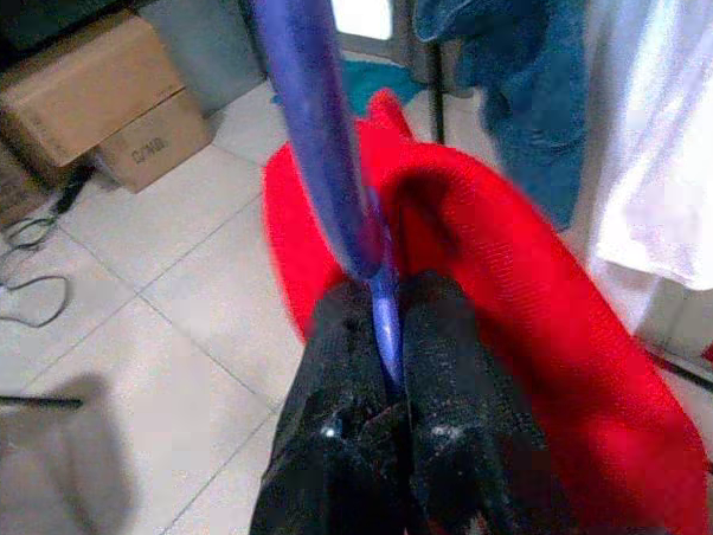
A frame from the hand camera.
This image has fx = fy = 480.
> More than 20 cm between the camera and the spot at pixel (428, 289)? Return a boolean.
false
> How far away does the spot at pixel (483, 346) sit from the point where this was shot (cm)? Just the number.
6.8
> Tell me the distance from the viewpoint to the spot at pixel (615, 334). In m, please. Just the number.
0.093
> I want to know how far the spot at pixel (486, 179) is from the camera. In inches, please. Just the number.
3.4
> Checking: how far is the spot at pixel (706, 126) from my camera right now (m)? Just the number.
0.359
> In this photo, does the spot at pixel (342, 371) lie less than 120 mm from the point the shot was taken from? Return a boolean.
true
